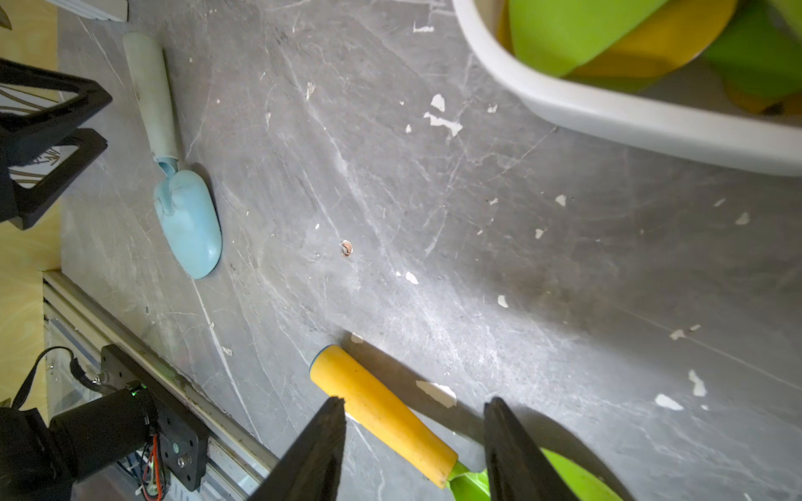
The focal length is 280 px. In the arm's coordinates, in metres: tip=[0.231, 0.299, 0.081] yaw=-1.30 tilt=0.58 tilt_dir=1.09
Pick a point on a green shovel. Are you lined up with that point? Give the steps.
Green shovel: pixel (382, 411)
Going straight down, the gripper lands at: (466, 336)
Gap right in the image ≈ -0.040 m
Gap up in the image ≈ -0.040 m
Image right, in the arm's axes = (cos(yaw), sin(yaw)) = (cos(-1.30), sin(-1.30)) = (0.267, -0.964)
Image up, in the arm's axes = (-sin(yaw), cos(yaw)) = (0.964, 0.267)
Move = gap right × image right + gap up × image up = -0.040 × (0.267, -0.964) + (-0.040) × (0.964, 0.267) = (-0.049, 0.028) m
Target = tip + move = (0.231, 0.299) + (-0.049, 0.028) = (0.182, 0.327) m
Distance to move = √((-0.049)² + 0.028²) = 0.056 m
Lined up (within 0.02 m)? 0.056 ≥ 0.02, so no
